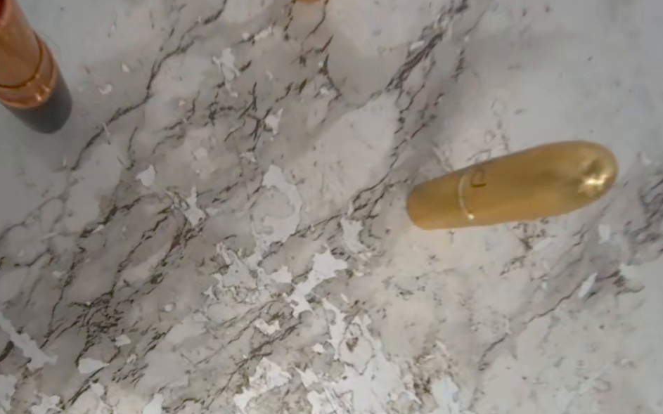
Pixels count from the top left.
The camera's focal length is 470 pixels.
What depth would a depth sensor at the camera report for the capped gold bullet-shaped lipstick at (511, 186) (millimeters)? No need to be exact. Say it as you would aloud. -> one hundred forty-nine millimetres
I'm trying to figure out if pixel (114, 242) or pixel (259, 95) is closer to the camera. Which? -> pixel (114, 242)
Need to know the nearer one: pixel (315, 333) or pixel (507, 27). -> pixel (315, 333)
